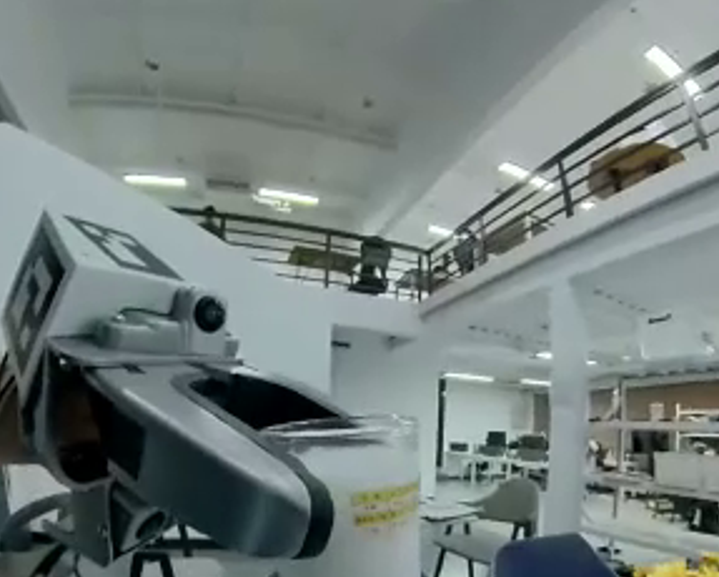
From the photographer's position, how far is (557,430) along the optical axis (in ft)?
8.37

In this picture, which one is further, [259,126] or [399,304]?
[259,126]

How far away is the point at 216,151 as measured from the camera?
6.00m

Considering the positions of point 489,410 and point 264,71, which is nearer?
point 264,71

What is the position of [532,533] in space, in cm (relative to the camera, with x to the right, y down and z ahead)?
(83.7, 107.3, 141.1)

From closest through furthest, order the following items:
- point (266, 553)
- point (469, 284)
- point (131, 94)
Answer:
point (266, 553), point (469, 284), point (131, 94)

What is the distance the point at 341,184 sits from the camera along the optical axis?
6.74 m

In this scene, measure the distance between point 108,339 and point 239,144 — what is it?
6.47 metres

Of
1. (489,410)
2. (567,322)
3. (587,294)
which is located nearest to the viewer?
(567,322)

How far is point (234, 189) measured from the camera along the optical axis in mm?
6480

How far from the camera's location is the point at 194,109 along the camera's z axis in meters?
5.15

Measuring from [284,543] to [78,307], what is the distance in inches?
4.58

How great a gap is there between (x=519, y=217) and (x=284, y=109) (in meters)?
3.55

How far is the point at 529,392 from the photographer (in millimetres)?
5638

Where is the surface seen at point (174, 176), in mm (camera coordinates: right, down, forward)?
(-3107, -2054, 6310)

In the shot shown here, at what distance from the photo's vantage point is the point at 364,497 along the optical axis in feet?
0.29

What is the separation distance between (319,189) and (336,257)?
2272mm

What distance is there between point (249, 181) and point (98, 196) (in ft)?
14.99

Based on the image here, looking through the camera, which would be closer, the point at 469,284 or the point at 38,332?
the point at 38,332

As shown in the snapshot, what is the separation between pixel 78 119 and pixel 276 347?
4974mm

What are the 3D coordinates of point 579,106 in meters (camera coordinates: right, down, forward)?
(2.399, -2.146, 4.002)

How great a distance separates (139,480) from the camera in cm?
8.9

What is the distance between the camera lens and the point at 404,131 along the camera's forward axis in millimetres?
5651
